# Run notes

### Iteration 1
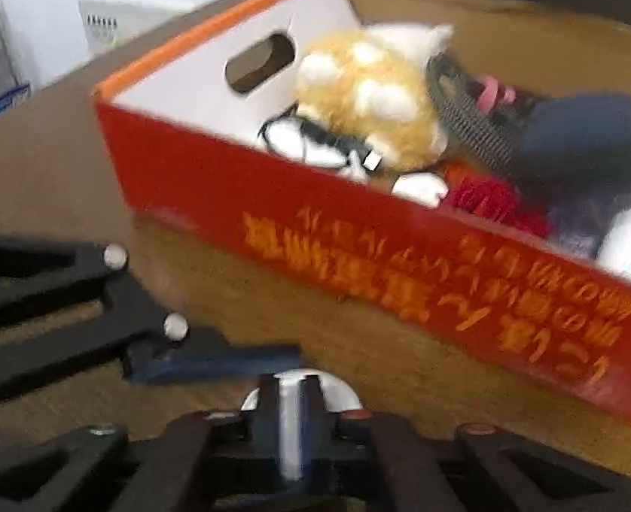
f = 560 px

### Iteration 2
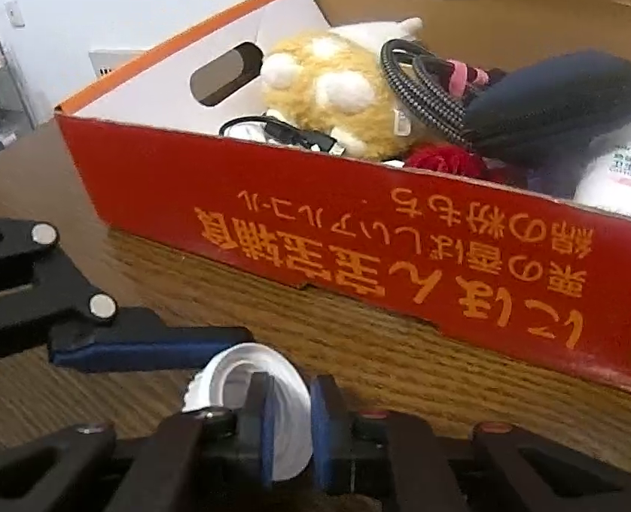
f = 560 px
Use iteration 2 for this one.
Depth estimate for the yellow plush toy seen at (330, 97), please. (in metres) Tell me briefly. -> Looks like 0.267 metres.
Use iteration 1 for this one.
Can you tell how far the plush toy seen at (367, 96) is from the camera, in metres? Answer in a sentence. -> Its depth is about 0.279 metres.
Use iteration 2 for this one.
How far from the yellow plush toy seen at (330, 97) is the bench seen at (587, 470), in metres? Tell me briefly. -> Estimated: 0.224 metres.
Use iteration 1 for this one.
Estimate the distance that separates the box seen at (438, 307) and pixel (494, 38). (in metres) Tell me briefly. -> ~0.230 metres
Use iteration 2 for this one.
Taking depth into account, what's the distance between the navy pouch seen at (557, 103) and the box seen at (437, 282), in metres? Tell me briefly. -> About 0.074 metres.
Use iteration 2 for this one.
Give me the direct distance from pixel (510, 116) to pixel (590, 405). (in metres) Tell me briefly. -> approx 0.101 metres
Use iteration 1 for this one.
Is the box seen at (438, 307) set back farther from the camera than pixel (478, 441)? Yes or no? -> Yes
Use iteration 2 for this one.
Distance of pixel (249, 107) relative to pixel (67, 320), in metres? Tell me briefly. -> 0.224 metres
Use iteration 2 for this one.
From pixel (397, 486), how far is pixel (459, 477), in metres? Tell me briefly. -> Close to 0.017 metres.
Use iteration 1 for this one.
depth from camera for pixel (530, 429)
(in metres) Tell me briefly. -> 0.189 metres, roughly.
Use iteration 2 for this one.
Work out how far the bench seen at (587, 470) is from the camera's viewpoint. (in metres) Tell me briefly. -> 0.076 metres from the camera.
